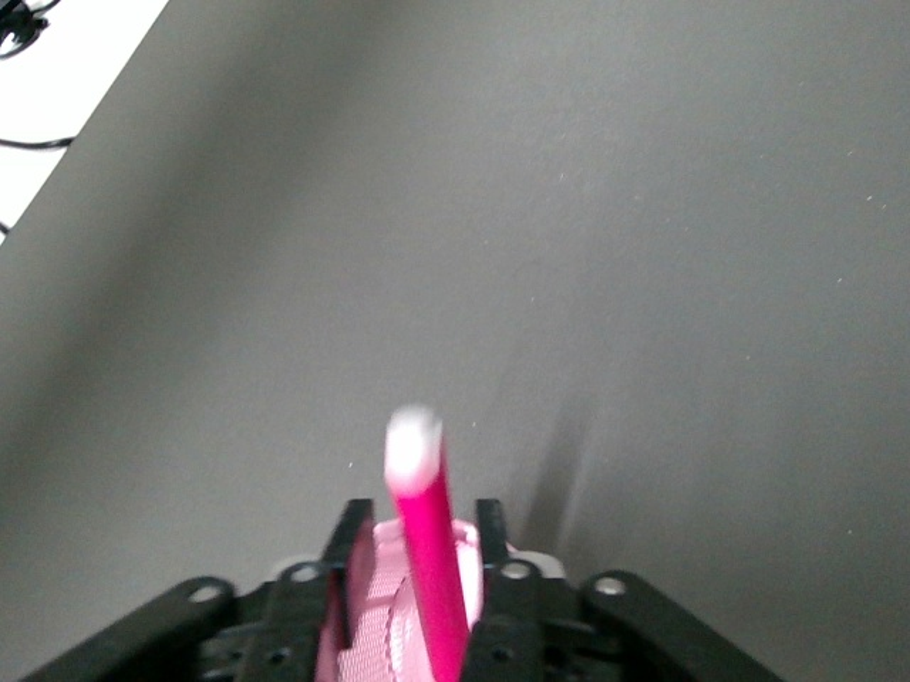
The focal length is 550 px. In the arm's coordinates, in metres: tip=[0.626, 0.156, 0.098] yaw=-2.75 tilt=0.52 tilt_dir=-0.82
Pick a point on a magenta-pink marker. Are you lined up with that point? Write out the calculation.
Magenta-pink marker: at (427, 567)
Where the gripper would land: (479, 561)
Gap right in the picture: about 0.011 m, ignoring height (the point only appears left of the landing spot because of the viewpoint)
Gap up in the picture: about -0.005 m
Picture right, in the arm's axes = (cos(yaw), sin(yaw)) = (cos(-2.75), sin(-2.75)) = (-0.924, -0.382)
Picture up, in the arm's axes = (-sin(yaw), cos(yaw)) = (0.382, -0.924)
Move = gap right * picture right + gap up * picture up = 0.011 * (-0.924, -0.382) + (-0.005) * (0.382, -0.924) = (-0.012, 0.000) m
Target = tip + move = (0.626, 0.156) + (-0.012, 0.000) = (0.614, 0.156) m
Distance to move = sqrt((-0.012)^2 + 0.000^2) = 0.012 m
Lined up (within 0.02 m)? 0.012 < 0.02, so yes
